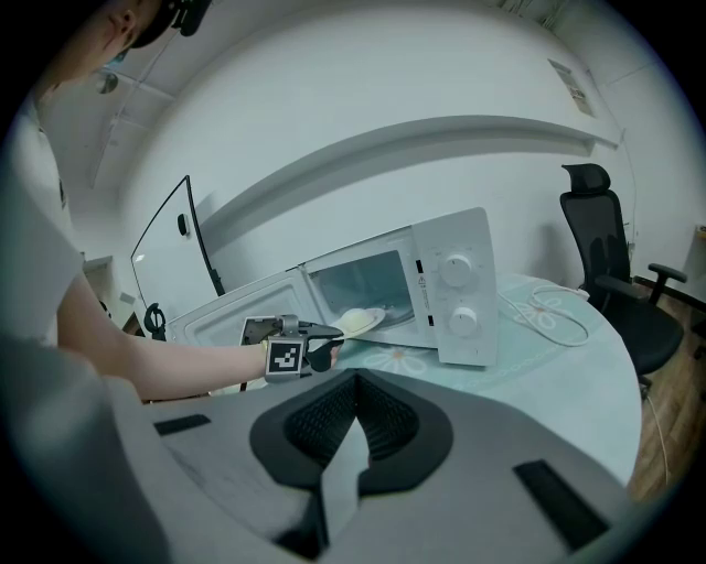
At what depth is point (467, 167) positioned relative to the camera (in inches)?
25.30

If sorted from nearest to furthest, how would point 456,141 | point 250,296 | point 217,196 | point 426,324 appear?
point 426,324 < point 250,296 < point 456,141 < point 217,196

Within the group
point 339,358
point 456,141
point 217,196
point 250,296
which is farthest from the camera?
point 217,196

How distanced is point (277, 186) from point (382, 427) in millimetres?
1125

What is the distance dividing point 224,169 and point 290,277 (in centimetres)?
96.4

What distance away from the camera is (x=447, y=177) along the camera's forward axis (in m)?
0.68

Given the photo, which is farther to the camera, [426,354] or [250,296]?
[250,296]

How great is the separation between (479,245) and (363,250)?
0.651ft

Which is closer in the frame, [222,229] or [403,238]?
[403,238]

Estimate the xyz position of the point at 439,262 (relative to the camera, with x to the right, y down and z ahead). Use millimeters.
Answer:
(114, -25, 208)

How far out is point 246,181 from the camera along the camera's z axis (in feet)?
2.44

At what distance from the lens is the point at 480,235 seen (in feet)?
0.54

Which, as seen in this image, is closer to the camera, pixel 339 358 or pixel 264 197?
pixel 339 358

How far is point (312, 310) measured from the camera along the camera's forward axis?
0.47 m

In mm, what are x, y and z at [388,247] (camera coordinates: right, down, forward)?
(60, -60, 283)

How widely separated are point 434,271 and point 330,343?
24.4 cm

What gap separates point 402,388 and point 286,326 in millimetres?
241

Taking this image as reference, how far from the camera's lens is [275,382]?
20.2 centimetres

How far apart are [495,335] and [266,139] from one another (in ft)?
3.85

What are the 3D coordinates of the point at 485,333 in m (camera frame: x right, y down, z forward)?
(0.190, 0.075, 0.199)

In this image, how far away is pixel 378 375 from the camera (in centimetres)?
9.4

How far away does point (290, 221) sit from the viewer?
3.016 ft

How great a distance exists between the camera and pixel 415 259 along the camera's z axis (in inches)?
10.33
